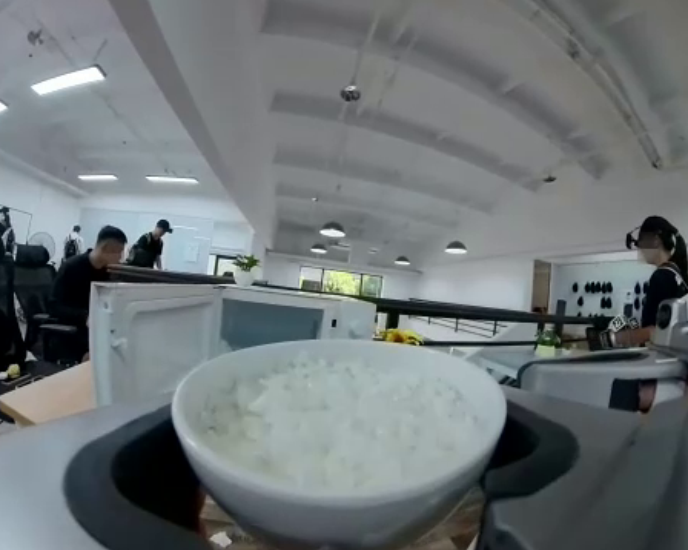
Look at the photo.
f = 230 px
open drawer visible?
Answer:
No
